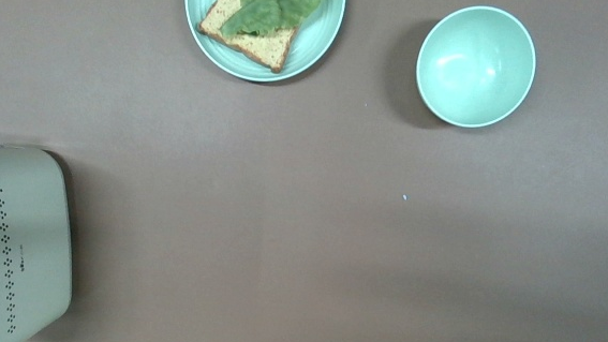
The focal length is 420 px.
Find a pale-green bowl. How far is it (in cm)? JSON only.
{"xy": [477, 57], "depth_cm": 51.0}
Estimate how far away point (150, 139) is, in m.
0.567
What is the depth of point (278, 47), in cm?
51.5
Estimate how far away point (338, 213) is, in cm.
56.9
